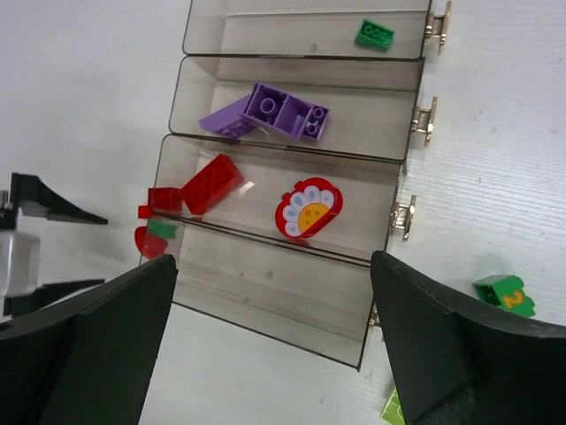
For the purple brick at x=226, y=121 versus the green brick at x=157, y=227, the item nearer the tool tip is the purple brick.
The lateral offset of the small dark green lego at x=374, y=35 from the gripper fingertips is 0.091 m to the right.
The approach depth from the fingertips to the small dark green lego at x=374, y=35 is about 0.257 m.
